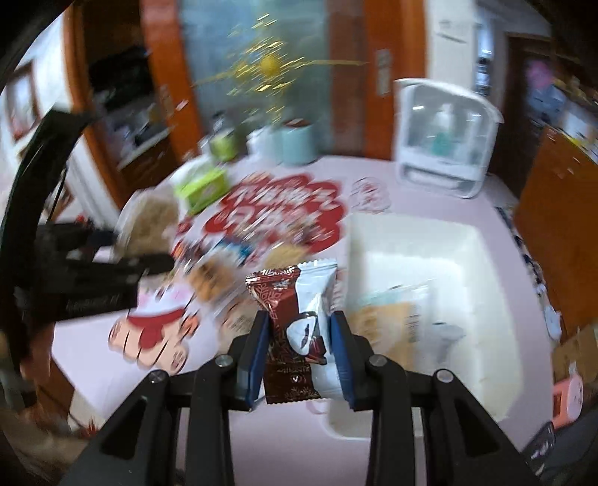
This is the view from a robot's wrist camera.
**Question:** Could you tell me how far apart the surface at (155,317) and the surface at (219,433) really are in meters? Number only.
**Answer:** 0.392

**Question:** Could you tell me how far apart the surface at (446,267) and the surface at (205,77) really are in meters? Number only.
**Answer:** 0.918

**Question:** Could you tell me how far apart the surface at (362,441) and the surface at (242,74) really are in meters? Number only.
**Answer:** 0.944

**Question:** If I'm looking through this camera, how far away is the surface at (362,441) in meters? Number only.
**Answer:** 0.206

**Question:** The surface at (309,417) — depth in meters? Number only.
**Answer:** 0.237

**Question:** The surface at (242,74) further away than the surface at (219,433)? Yes or no?
**Answer:** Yes

